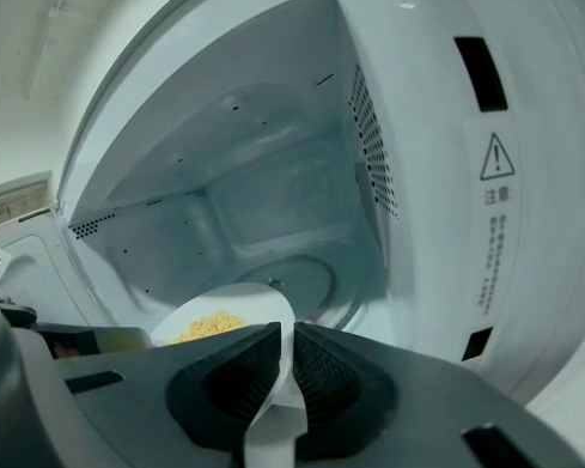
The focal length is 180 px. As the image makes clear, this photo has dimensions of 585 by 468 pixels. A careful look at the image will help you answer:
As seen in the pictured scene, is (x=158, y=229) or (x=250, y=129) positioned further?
(x=158, y=229)

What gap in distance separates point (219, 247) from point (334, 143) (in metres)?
0.299

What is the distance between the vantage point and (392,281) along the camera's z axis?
0.111m

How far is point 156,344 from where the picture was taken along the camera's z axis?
5.17 inches

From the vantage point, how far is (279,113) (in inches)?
6.64

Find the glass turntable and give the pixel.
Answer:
(312, 277)

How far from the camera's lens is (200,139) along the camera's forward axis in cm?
16.4

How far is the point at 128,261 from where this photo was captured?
0.198 meters

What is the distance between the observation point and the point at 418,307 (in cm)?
5.5

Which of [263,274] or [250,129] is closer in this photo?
[250,129]

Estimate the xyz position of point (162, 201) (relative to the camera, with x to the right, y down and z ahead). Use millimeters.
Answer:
(-210, -52, 253)

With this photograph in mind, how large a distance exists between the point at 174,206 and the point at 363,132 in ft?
1.027

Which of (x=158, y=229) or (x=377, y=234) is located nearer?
(x=377, y=234)

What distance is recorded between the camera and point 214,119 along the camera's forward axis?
13.6 centimetres

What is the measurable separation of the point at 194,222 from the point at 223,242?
76 mm

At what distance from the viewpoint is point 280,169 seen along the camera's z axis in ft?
1.020

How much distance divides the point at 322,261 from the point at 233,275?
161 mm

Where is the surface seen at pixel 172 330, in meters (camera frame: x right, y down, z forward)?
(-0.112, 0.092, 0.140)
